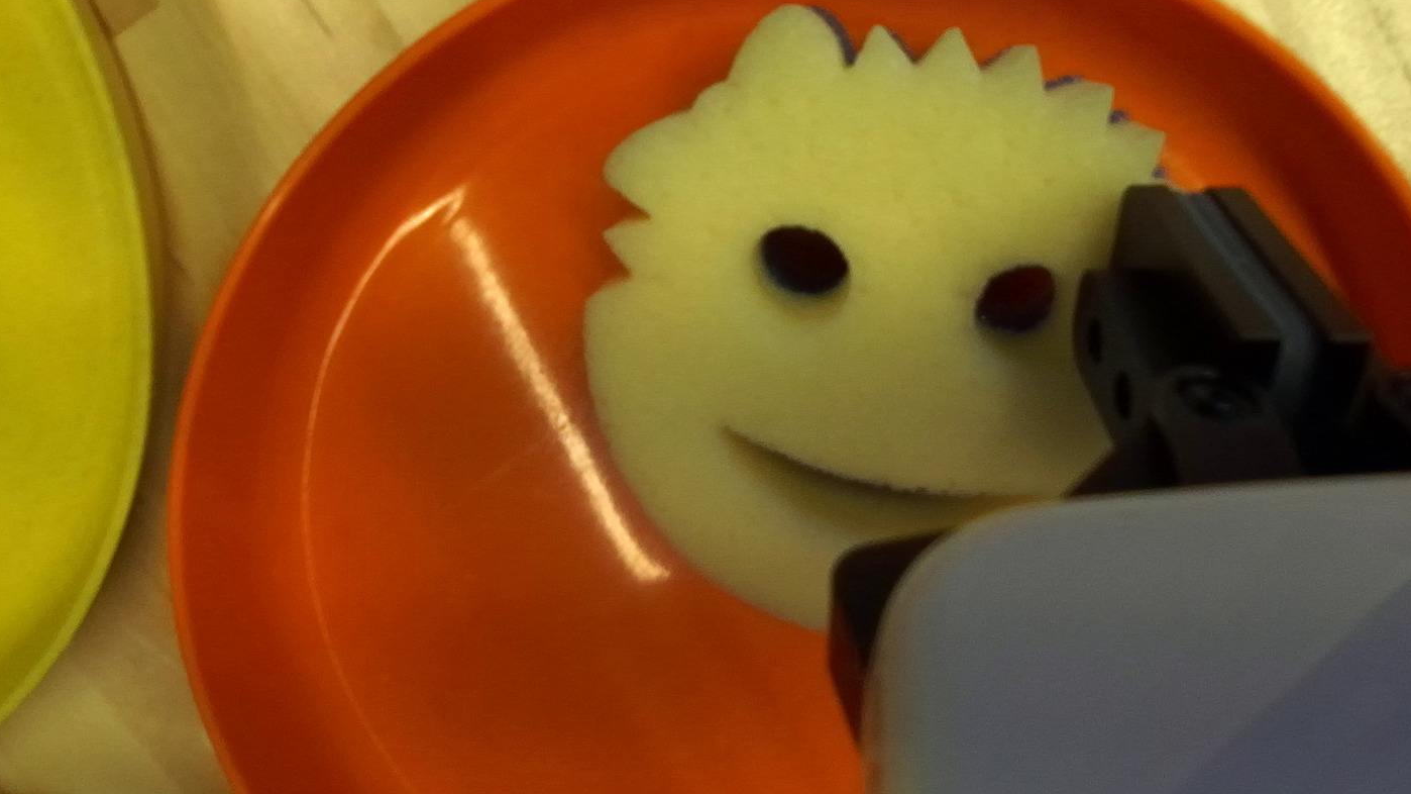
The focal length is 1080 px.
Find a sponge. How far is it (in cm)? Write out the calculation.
Position in the image: (753, 371)
Edge pixels: (794, 620), (907, 51)
Span in pixels = sqrt((907 - 794)^2 + (620 - 51)^2) = 580 px
Physical span ≈ 9.9 cm
Depth = focal length * physical span / span in pixels = 1080 * 9.9 / 580 = 18.4 cm
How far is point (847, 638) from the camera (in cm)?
9.6
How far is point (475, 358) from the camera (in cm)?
21.8
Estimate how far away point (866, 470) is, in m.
0.18
